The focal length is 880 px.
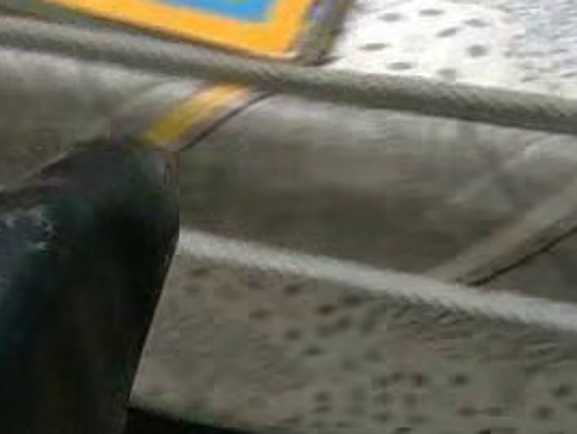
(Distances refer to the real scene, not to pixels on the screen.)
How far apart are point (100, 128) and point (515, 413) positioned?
204 millimetres

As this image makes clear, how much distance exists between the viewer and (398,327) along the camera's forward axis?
0.35 meters

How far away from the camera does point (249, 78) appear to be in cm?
33.0

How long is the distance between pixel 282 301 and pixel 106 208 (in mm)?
284

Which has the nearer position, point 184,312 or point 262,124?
point 262,124

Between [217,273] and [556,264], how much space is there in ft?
0.45

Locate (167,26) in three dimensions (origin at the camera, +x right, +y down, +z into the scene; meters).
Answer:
(-0.046, -0.073, 0.341)

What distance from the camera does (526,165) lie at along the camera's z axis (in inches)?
11.84

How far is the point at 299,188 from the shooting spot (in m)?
0.33

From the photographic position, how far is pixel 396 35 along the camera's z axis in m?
0.34

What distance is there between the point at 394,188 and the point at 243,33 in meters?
0.09

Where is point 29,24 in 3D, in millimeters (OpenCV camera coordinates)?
(-101, -76, 354)

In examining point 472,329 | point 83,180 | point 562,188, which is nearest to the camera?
point 83,180

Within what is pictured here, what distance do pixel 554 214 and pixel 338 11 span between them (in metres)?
0.12

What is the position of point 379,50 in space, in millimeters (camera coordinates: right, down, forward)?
(36, -65, 340)

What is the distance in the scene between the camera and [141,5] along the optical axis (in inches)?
13.72

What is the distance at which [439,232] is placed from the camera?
317 millimetres

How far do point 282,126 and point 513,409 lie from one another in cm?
15.4

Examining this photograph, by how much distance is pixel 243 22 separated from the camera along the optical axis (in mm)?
343

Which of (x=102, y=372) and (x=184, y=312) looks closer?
(x=102, y=372)

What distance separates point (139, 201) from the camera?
9.2 centimetres

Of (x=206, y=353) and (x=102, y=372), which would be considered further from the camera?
(x=206, y=353)

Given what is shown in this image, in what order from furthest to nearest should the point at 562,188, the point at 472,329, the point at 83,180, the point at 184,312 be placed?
the point at 184,312 → the point at 472,329 → the point at 562,188 → the point at 83,180
